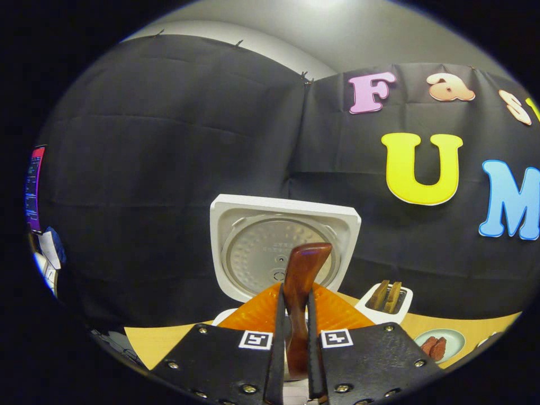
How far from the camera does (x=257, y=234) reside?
28.2cm

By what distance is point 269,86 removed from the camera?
0.951 m

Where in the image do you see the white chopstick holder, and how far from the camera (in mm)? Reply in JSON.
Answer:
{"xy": [389, 301], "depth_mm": 279}

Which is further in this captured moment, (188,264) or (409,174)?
(188,264)

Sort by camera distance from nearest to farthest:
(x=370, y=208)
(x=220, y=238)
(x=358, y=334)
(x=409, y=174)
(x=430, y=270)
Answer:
1. (x=358, y=334)
2. (x=220, y=238)
3. (x=430, y=270)
4. (x=409, y=174)
5. (x=370, y=208)

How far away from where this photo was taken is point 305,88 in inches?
45.07

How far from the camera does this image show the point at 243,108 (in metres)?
0.868

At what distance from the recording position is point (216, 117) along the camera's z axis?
0.787 metres

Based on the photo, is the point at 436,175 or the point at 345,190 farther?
the point at 345,190

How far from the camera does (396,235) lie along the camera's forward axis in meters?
0.568

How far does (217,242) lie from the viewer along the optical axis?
0.273 meters

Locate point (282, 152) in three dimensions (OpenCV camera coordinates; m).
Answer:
(0.067, -0.336, 1.034)

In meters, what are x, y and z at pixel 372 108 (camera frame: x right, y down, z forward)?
(0.512, -0.567, 0.702)

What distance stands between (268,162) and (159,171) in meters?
0.577

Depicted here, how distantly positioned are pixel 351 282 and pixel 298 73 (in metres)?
1.702

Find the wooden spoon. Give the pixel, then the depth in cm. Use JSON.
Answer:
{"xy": [301, 304], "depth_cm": 10.2}

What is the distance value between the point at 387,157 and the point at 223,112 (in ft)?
2.715

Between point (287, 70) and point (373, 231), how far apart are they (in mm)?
1404

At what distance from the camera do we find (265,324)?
0.074 metres

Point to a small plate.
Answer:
(453,342)
